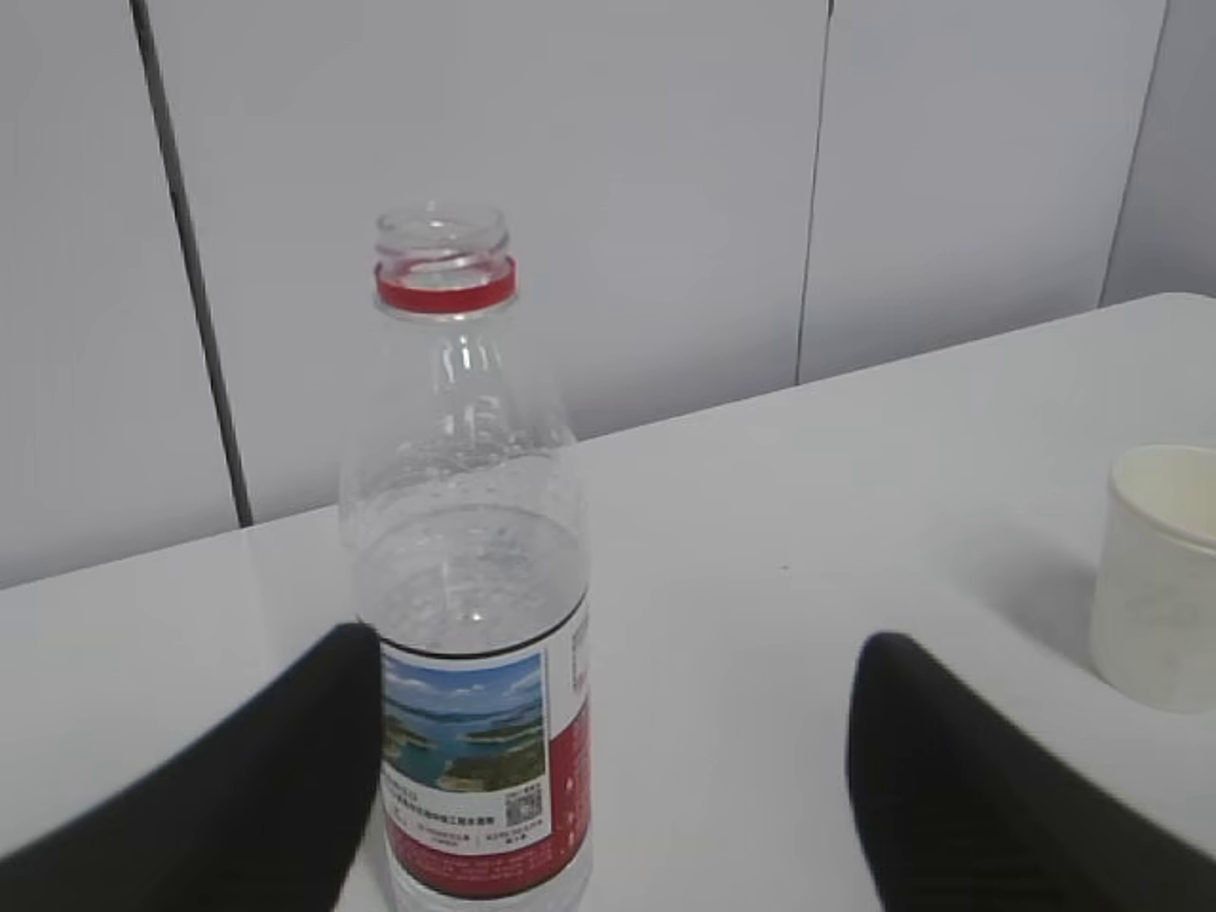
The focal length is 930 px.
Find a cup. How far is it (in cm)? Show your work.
Location: (1158, 578)
Edge pixels: (1152, 445), (1152, 707)
Size in the image = 707 - 445 = 262 px
Real size ≈ 10.7 cm
Distance = focal length × real size / size in the image = 930 × 10.7 / 262 = 38.0 cm
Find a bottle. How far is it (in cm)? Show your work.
Location: (464, 627)
Edge pixels: (349, 575), (585, 547)
Size in the image = √((585 - 349)² + (575 - 547)²) = 238 px
Real size ≈ 6.0 cm
Distance = focal length × real size / size in the image = 930 × 6.0 / 238 = 23.4 cm
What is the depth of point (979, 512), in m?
0.51
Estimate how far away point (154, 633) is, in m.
0.43
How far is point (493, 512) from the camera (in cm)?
22.6
